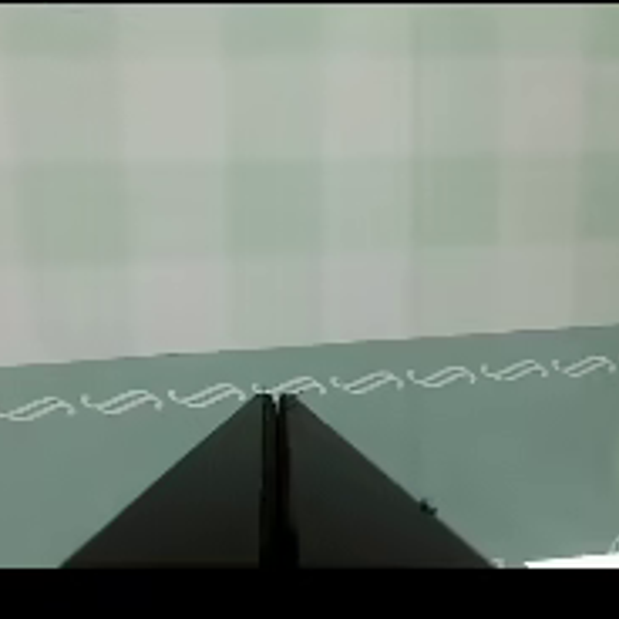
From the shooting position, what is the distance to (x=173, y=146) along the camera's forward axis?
31.3 cm

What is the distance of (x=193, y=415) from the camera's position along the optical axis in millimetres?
335

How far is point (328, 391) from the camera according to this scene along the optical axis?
34.8 centimetres

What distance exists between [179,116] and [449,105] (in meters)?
0.112

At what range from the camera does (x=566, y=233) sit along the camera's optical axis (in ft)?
1.184

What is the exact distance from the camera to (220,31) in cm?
30.8

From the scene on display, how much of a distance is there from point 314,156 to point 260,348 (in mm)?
82

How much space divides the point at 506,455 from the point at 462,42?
0.606 feet

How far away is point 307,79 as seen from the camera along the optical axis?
0.321 metres

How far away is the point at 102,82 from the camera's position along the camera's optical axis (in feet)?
0.990

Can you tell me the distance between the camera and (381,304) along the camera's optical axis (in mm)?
346

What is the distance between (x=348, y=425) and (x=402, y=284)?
66 millimetres

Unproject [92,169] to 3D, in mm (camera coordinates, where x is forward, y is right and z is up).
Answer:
(307, -83, 54)

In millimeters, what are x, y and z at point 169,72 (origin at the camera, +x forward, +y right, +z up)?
(307, -53, 91)

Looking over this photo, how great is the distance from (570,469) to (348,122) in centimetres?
19.4

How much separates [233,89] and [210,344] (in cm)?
10.3

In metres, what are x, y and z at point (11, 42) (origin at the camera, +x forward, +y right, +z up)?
(0.291, -0.109, 0.098)

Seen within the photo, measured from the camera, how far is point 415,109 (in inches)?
13.17
